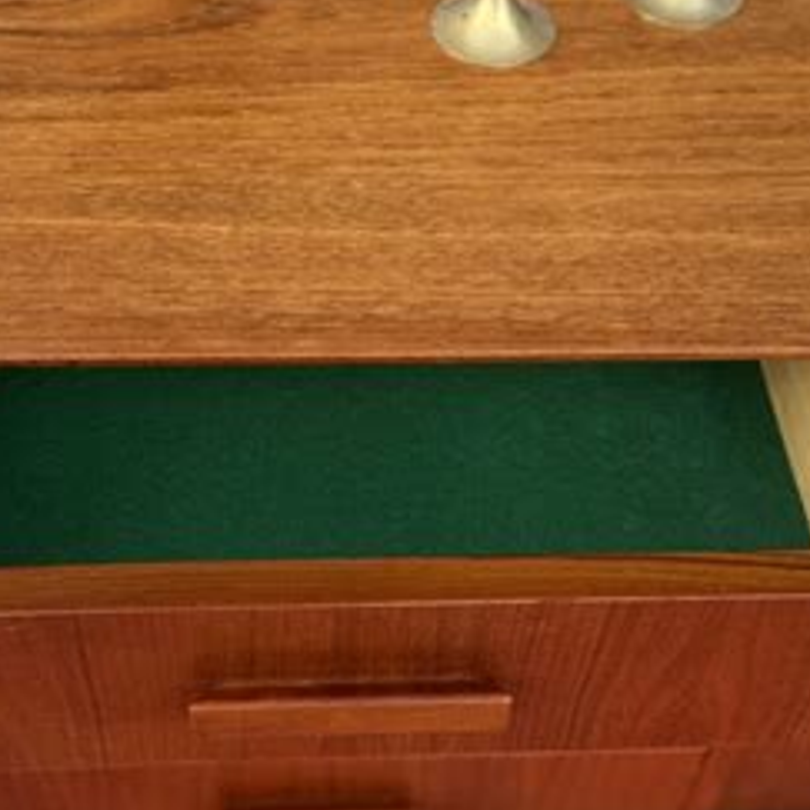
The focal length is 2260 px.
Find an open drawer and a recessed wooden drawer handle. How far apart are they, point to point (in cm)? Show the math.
Open drawer: at (315, 561), depth: about 79.2 cm
Recessed wooden drawer handle: at (348, 711), depth: about 81.2 cm
Offset across the image: about 5.7 cm
Depth offset = 81.2 - 79.2 = 2.0 cm
Total distance = sqrt(offset across the image^2 + depth offset^2) = sqrt(5.7^2 + 2.0^2) = 6.0 cm
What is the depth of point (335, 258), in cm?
84.0
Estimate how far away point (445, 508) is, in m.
0.909
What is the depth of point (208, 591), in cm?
77.5
